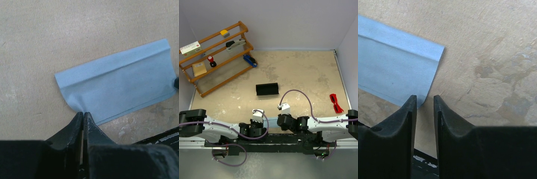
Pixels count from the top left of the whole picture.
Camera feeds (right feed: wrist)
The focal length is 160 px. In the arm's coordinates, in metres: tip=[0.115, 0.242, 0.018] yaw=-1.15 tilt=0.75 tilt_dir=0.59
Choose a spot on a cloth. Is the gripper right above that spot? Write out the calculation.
Cloth: pixel (369, 62)
Spot straight below the gripper: (426, 96)
Gap right in the picture ≈ -0.056 m
Gap up in the picture ≈ 0.033 m
Picture right, in the arm's axes = (cos(yaw), sin(yaw)) = (cos(-1.15), sin(-1.15)) = (0.408, -0.913)
Picture up, in the arm's axes = (-sin(yaw), cos(yaw)) = (0.913, 0.408)
Move = gap right · picture right + gap up · picture up = -0.056 · (0.408, -0.913) + 0.033 · (0.913, 0.408) = (0.007, 0.065) m
Target = tip + move = (0.115, 0.242) + (0.007, 0.065) = (0.122, 0.307) m
Distance to move = √(0.007² + 0.065²) = 0.065 m
Lined up (within 0.02 m)? 0.065 ≥ 0.02, so no
